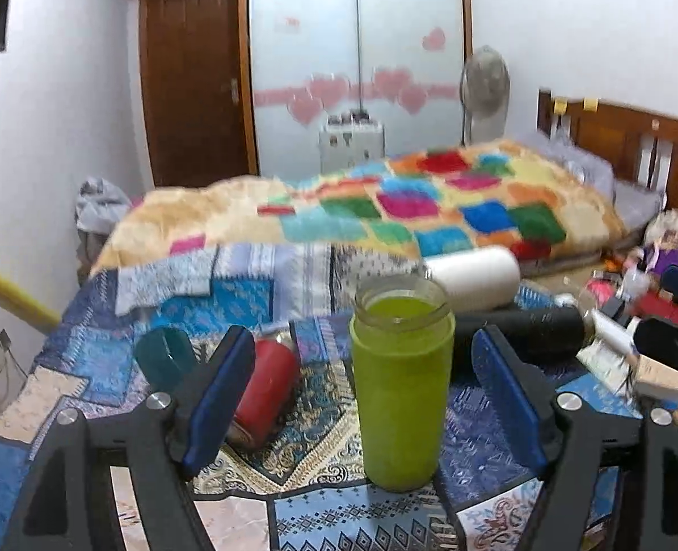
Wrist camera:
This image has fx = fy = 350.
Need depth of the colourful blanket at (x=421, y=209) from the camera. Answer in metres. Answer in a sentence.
From the viewpoint of this photo, the colourful blanket at (x=421, y=209) is 0.891 metres away.
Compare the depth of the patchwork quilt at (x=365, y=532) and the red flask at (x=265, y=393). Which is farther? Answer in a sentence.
Between the patchwork quilt at (x=365, y=532) and the red flask at (x=265, y=393), the greater distance from the camera belongs to the red flask.
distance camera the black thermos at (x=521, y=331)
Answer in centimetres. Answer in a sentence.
From the lens, the black thermos at (x=521, y=331) is about 32.8 centimetres away.
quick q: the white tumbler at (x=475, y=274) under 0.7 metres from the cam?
yes
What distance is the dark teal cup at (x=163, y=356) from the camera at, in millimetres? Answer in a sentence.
In camera coordinates, the dark teal cup at (x=163, y=356) has a depth of 330 millimetres.
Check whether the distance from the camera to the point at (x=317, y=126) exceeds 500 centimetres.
no
